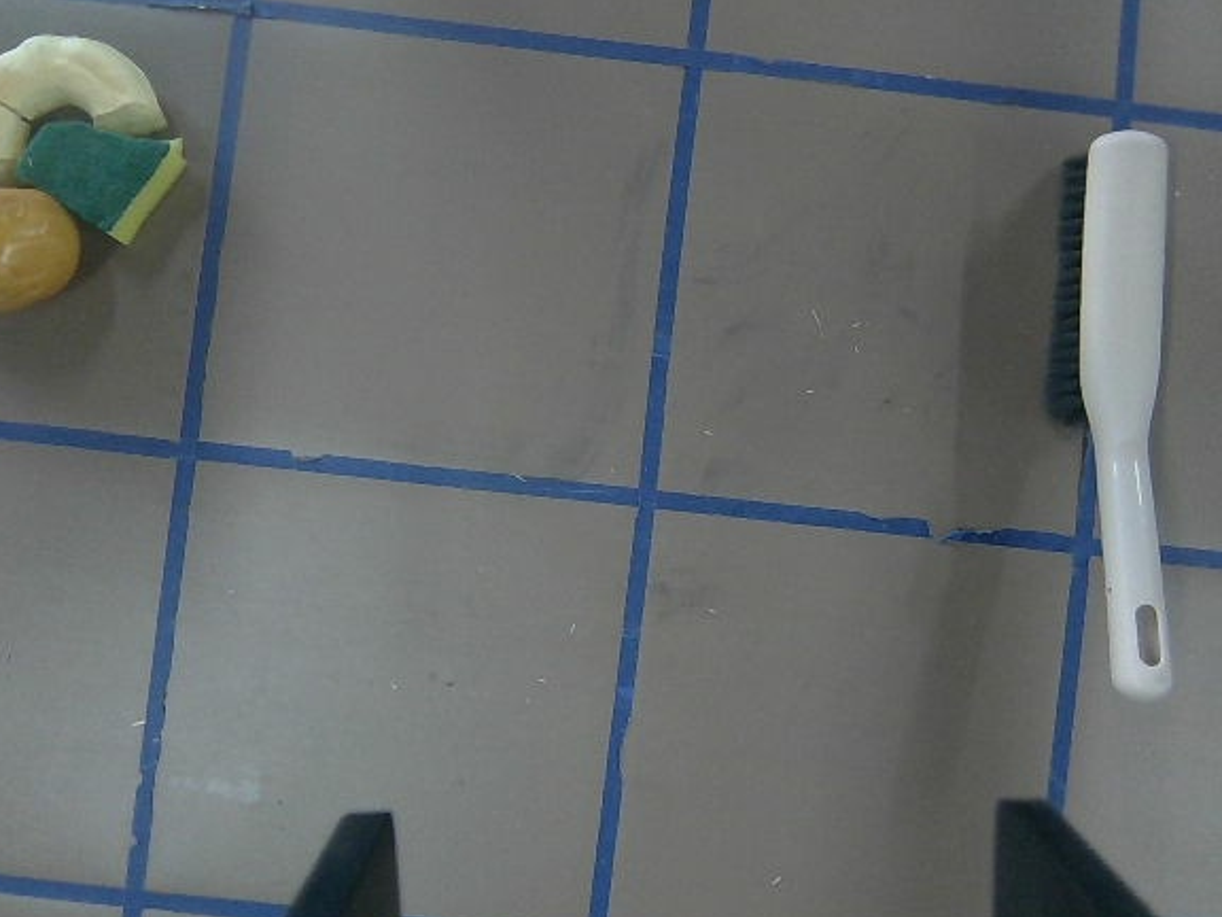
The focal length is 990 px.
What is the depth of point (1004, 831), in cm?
14.1
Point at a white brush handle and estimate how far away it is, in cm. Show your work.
Pixel: (1127, 162)
Edge pixels: (1122, 132), (1127, 692)
Span in pixels = sqrt((1127 - 1122)^2 + (692 - 132)^2) = 560 px
Actual span: about 27.5 cm
Distance from the camera = focal length * actual span / span in pixels = 990 * 27.5 / 560 = 48.6 cm
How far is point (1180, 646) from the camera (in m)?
0.530
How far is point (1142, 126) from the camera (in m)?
0.532
